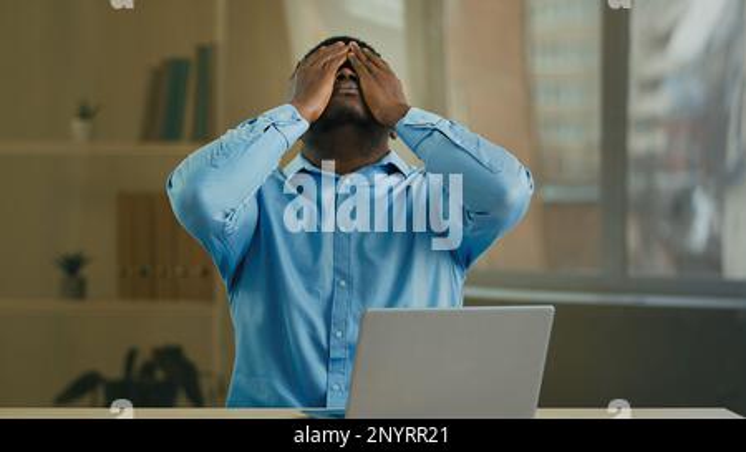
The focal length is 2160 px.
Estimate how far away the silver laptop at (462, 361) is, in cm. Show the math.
Edge pixels: (353, 362), (545, 361)
Physical size ≈ 22.8 cm
Size in pixels = √((545 − 353)² + (362 − 361)²) = 192 px
Depth = focal length × physical size ÷ size in pixels = 2160 × 22.8 ÷ 192 = 256.5 cm
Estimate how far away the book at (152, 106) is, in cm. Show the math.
Edge pixels: (158, 63), (148, 141)
Physical size ≈ 20.9 cm
Size in pixels = √((158 − 148)² + (141 − 63)²) = 79 px
Depth = focal length × physical size ÷ size in pixels = 2160 × 20.9 ÷ 79 = 571.4 cm
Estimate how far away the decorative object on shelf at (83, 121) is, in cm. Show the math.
Edge pixels: (88, 101), (76, 141)
Physical size ≈ 11.0 cm
Size in pixels = √((88 − 76)² + (141 − 101)²) = 42 px
Depth = focal length × physical size ÷ size in pixels = 2160 × 11.0 ÷ 42 = 565.7 cm
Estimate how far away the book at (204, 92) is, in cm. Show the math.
Edge pixels: (206, 44), (202, 141)
Physical size ≈ 25.9 cm
Size in pixels = √((206 − 202)² + (141 − 44)²) = 97 px
Depth = focal length × physical size ÷ size in pixels = 2160 × 25.9 ÷ 97 = 576.7 cm
